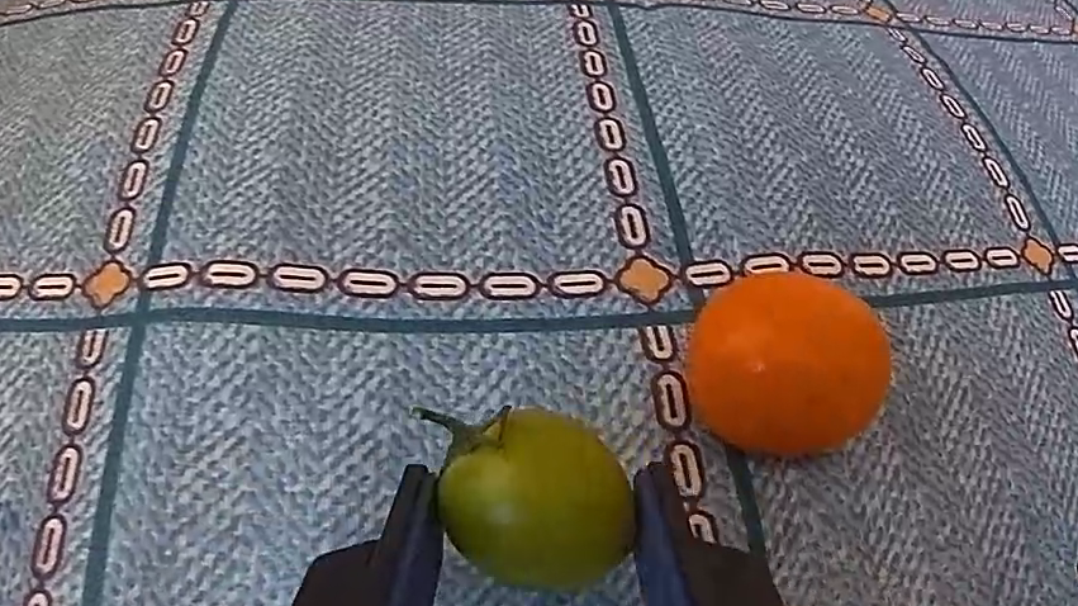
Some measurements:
Query: Suppose a haze effect is added that grows stronger toward the top of the picture; which of the small green tomato at (533, 495) or the orange fruit at (787, 358) looks hazier?
Result: The orange fruit.
Query: In a horizontally flipped copy of this image, which side of the small green tomato at (533, 495) would the orange fruit at (787, 358) be on, right or left?
Result: Left.
Query: After a left-right flip of the image, is the orange fruit at (787, 358) to the left or right of the small green tomato at (533, 495)?
Result: Left.
Query: Suppose the gripper picks items starting from the bottom of the frame and working up. Which of the small green tomato at (533, 495) or the orange fruit at (787, 358) does it pick second?
Result: The orange fruit.
Query: Would a gripper entering from the right border of the photo reach the blue checked cloth at (48, 301) sooner than one entering from the left border?
Result: No.
